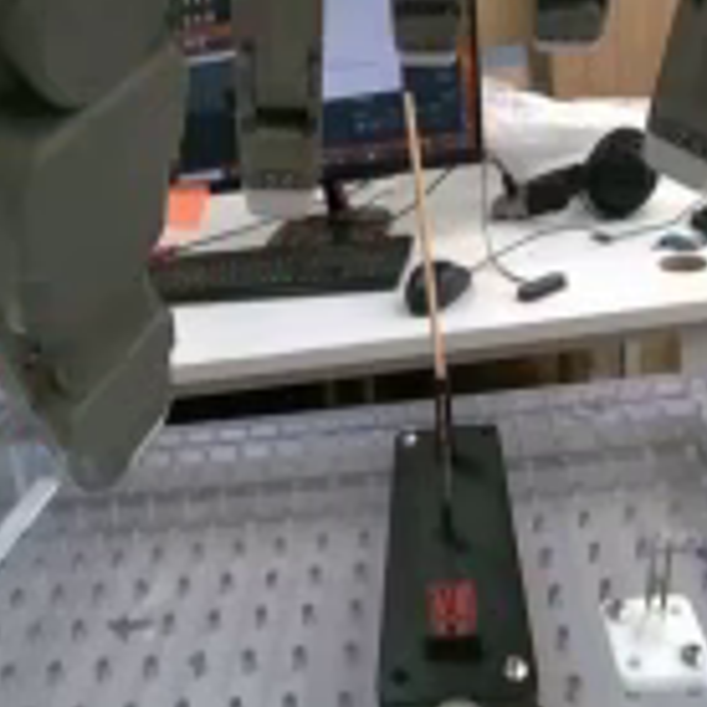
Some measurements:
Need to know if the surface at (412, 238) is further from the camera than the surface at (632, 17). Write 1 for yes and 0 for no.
0

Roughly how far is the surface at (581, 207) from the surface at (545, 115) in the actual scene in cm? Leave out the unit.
12.6

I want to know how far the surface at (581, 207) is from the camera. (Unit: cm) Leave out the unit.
109.3

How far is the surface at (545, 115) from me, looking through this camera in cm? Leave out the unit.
109.9

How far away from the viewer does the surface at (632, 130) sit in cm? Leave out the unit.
103.5

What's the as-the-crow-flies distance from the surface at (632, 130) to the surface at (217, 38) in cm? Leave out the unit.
66.8

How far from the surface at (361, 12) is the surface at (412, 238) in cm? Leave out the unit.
28.3

